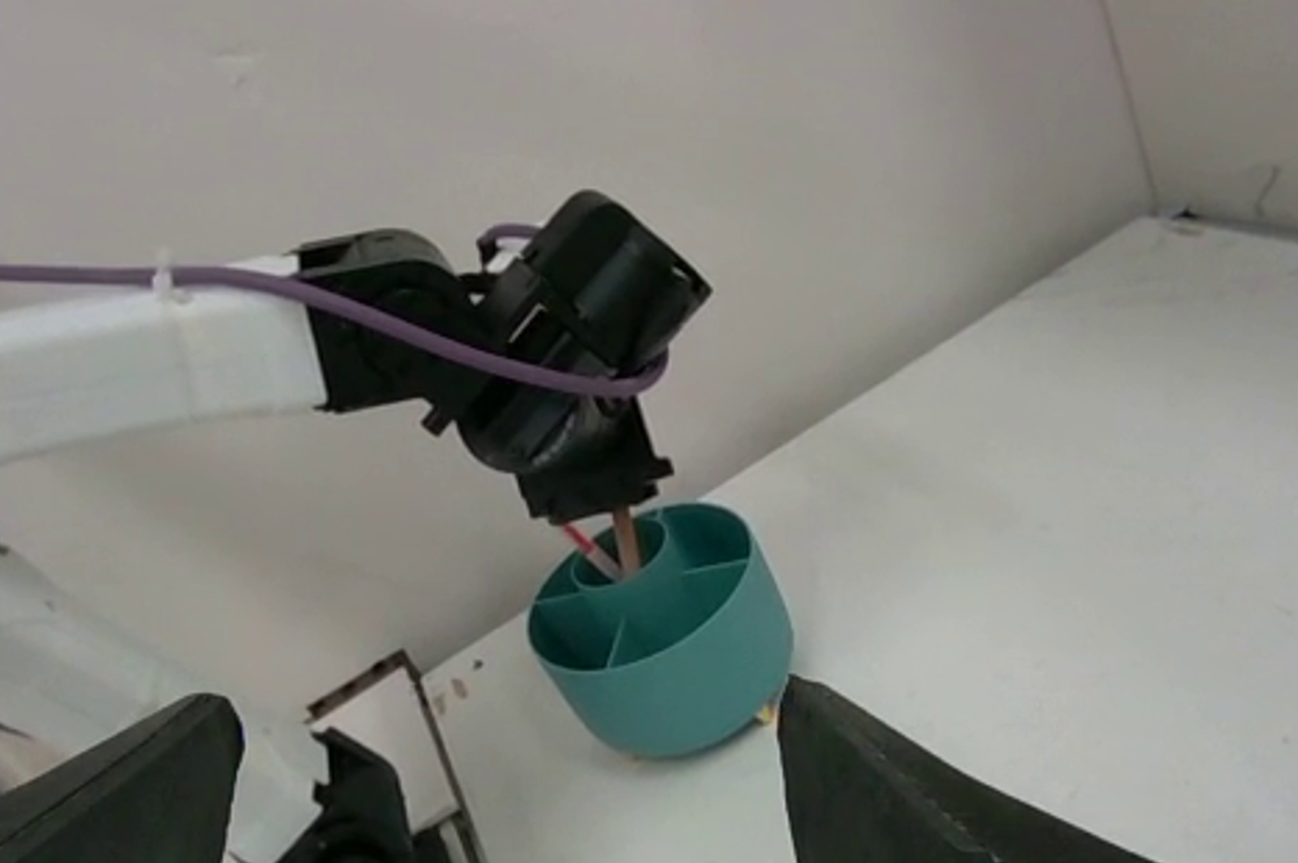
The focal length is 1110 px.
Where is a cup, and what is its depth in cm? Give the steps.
Pixel: (667, 633)
Edge pixels: (563, 698), (773, 578)
Size in the image = √((773 − 563)² + (698 − 578)²) = 242 px
Actual size ≈ 13.9 cm
Depth = focal length × actual size ÷ size in the image = 1110 × 13.9 ÷ 242 = 63.8 cm
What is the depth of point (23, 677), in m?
0.45
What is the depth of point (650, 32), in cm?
76.3
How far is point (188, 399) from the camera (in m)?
0.43
